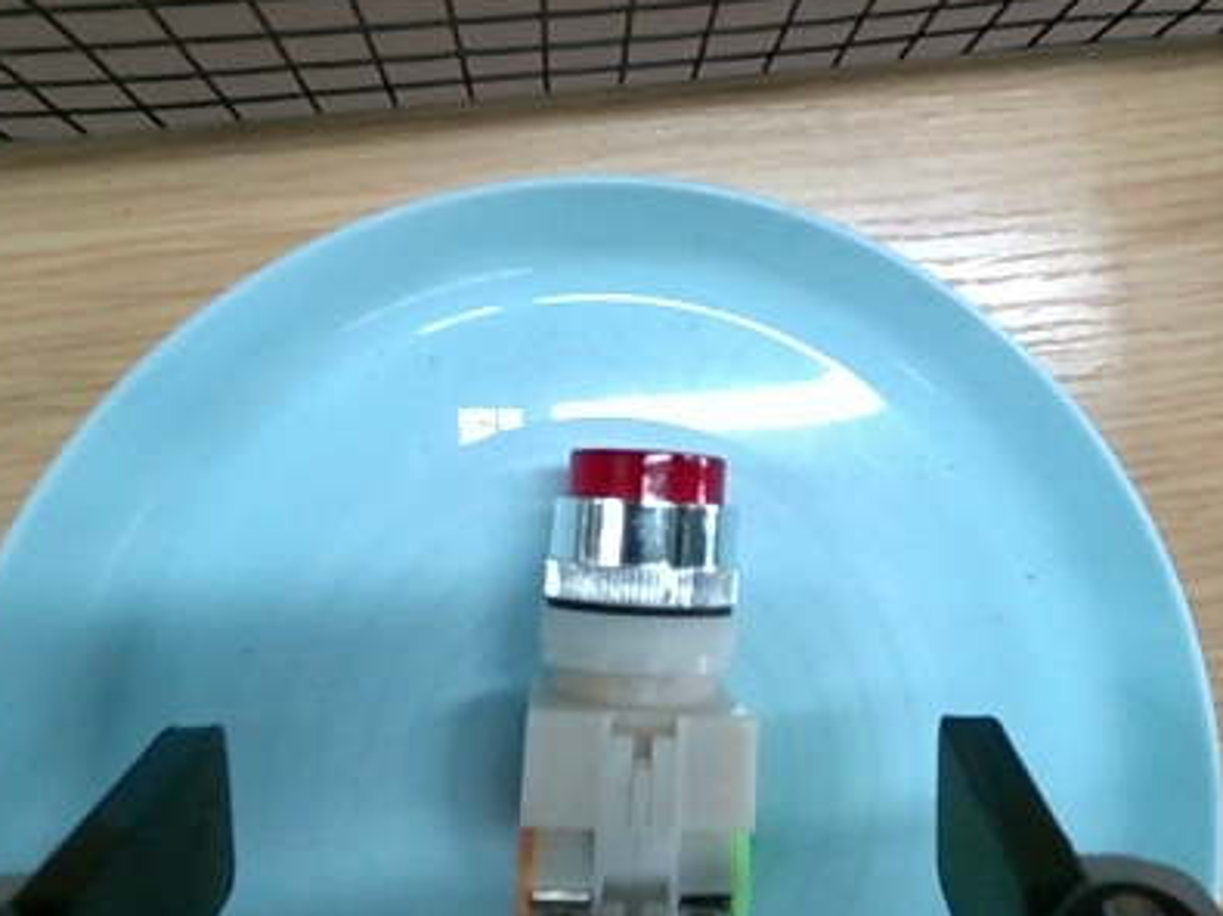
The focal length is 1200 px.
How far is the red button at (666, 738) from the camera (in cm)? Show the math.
Actual size ≈ 3.2 cm
Opposite edges: (526, 732), (758, 742)
Size in the image = √((758 - 526)² + (742 - 732)²) = 232 px
Distance from the camera = focal length × actual size / size in the image = 1200 × 3.2 / 232 = 16.6 cm
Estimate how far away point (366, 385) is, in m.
0.191
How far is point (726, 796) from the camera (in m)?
0.163
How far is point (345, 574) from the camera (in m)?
0.188
